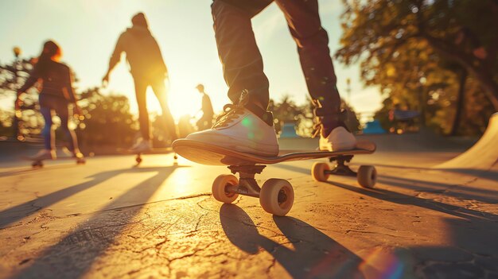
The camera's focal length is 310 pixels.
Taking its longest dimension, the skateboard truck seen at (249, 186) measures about 21.9 centimeters.
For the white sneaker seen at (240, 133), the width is 11.6 centimeters.
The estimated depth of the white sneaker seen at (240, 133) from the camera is 82.7 centimeters.
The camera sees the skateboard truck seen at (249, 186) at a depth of 84.8 centimeters.
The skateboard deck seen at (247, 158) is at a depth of 79.0 centimeters.
